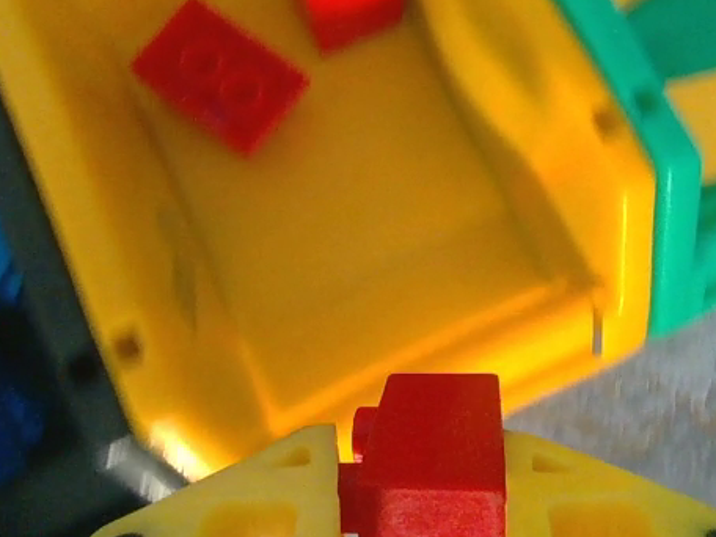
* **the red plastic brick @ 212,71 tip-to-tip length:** 1.8in
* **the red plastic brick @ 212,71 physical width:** 1.3in
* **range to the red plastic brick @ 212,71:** 7.6in
